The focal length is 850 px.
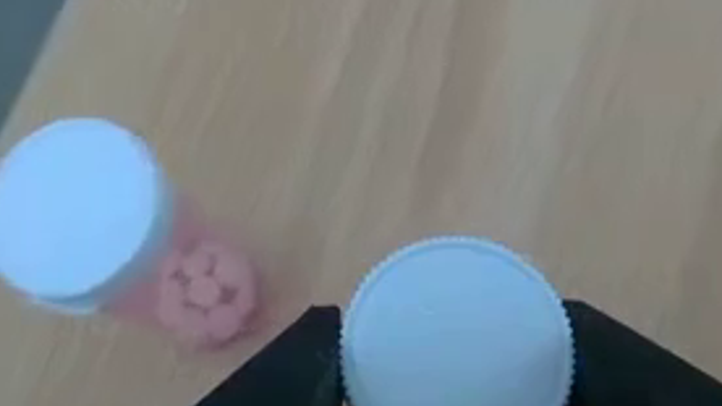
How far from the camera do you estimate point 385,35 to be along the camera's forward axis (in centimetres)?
18.3

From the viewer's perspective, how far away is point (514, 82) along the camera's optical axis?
0.573 ft

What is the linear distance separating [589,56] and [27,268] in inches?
4.57

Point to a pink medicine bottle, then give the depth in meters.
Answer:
(453, 354), 0.093 meters

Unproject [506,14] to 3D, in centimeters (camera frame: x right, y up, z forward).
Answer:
(3.1, 4.0, 18.0)

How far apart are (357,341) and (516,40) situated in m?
0.103

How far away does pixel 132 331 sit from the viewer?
17.3cm

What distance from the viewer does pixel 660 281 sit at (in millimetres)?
158

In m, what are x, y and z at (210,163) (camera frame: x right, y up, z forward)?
(-0.032, 0.008, 0.181)

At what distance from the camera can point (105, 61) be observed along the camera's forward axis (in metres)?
0.194

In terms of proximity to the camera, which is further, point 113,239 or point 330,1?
point 330,1

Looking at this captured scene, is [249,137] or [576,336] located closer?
[576,336]

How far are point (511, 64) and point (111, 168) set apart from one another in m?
0.092

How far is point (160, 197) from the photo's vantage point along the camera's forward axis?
0.383 ft

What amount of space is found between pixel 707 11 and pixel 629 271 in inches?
2.25

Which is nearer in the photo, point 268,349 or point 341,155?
point 268,349

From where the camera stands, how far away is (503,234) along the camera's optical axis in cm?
16.5

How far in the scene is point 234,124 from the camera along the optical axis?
0.183 metres
